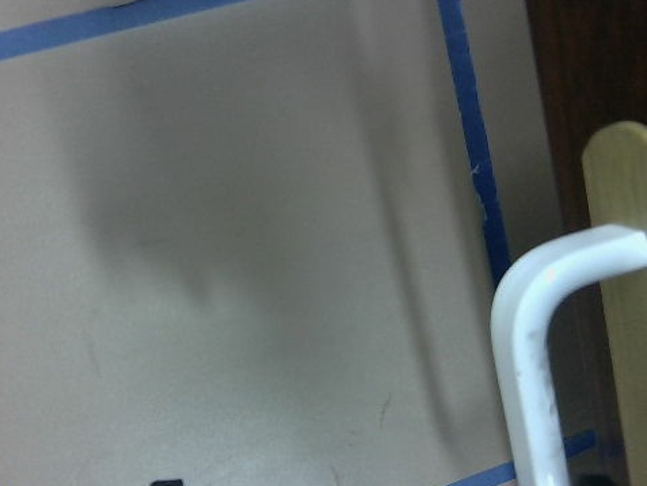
Question: Is the white handle or is pixel (258, 158) the farther one from the camera?
Answer: pixel (258, 158)

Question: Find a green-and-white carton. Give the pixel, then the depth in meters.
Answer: no green-and-white carton in view

Question: What is the distance between the camera and pixel (407, 226)?
Answer: ~0.277 m

Question: Can you tell if pixel (44, 56) is more than 0.55 m away from the camera? Write 1 for yes and 0 for no.
Answer: 0

